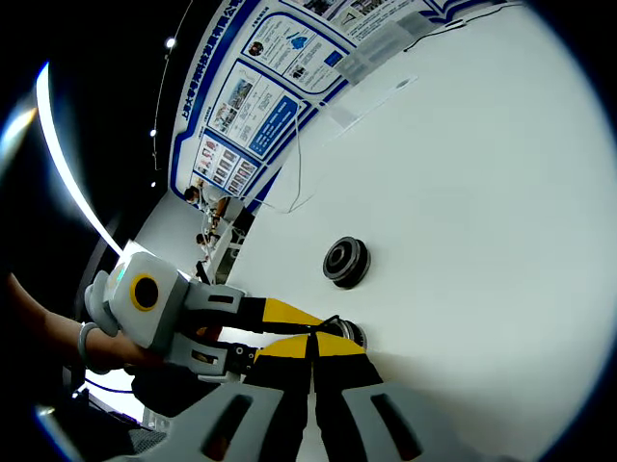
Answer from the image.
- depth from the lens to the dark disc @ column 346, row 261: 0.164 m
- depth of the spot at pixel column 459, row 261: 0.101 m
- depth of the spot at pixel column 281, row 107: 1.972 m
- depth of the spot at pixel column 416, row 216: 0.150 m
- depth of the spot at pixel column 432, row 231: 0.129 m
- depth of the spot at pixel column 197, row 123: 2.275 m
